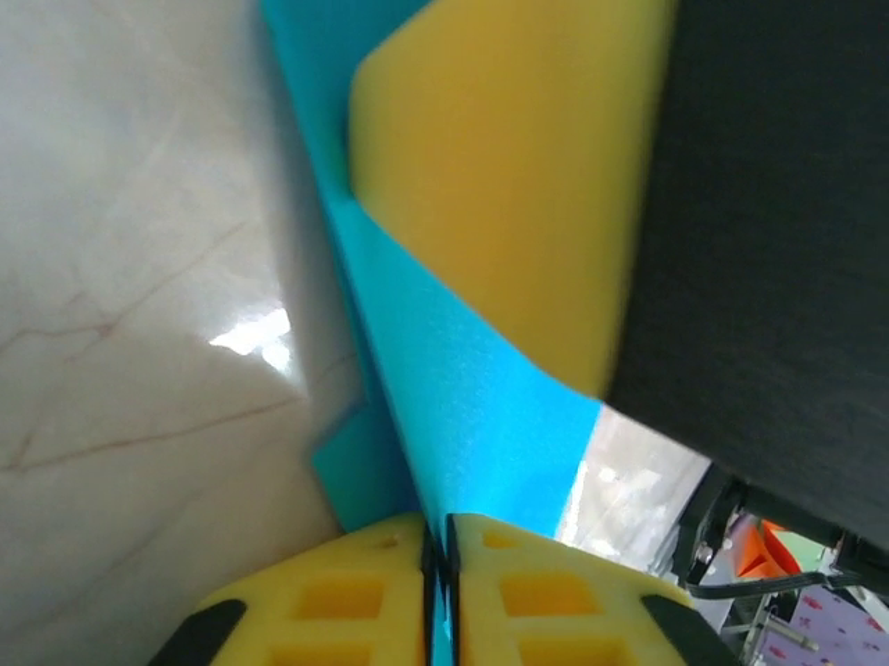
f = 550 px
1. Looking through the wrist camera, do I go up or down to face the teal paper seen at (459, 403) head-on?
up
2. How much further along its pointing direction must the tool tip go to reach the level of the teal paper seen at (459, 403)?
~10 millimetres
3. Relative to my fingertips, how far to the side is the teal paper seen at (459, 403)?
3 millimetres right
